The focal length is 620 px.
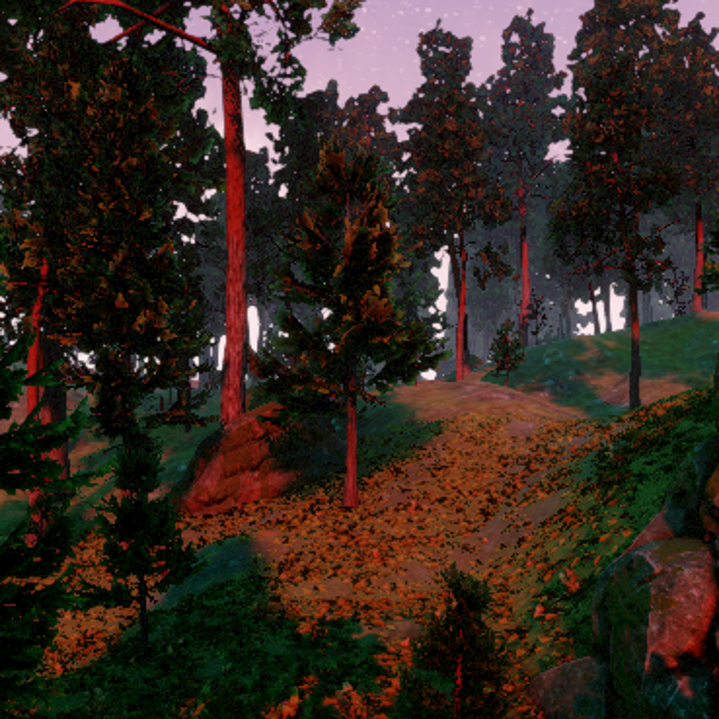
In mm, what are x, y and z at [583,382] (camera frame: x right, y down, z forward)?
(19458, 2442, 55913)

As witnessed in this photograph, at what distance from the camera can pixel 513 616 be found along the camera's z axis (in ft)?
55.8

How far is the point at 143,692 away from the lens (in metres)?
15.0

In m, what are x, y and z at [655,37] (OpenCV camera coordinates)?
(29.32, -31.31, 69.45)

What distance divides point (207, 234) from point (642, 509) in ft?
180

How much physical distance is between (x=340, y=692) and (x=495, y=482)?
764 inches

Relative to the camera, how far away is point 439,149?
54.1m

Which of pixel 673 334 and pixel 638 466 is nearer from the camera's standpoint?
pixel 638 466

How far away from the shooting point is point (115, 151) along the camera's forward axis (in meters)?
31.7

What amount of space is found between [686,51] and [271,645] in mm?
75694

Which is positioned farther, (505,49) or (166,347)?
(505,49)

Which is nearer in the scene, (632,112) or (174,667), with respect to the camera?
(174,667)

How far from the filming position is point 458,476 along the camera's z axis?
101ft

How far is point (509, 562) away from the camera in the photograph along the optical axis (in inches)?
803

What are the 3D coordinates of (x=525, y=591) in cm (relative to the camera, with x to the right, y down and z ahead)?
(484, 687, 1775)

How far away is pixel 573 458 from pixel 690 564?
16686 millimetres

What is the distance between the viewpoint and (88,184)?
35.4 metres

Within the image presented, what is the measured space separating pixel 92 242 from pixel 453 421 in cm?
2244

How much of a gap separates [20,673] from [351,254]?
20.2m

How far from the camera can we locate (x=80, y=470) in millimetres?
47940

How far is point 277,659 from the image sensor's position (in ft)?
48.6

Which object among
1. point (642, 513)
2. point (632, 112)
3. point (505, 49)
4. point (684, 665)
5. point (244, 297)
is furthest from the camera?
point (505, 49)

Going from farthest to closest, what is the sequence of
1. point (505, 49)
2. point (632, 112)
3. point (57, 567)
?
point (505, 49) > point (632, 112) > point (57, 567)
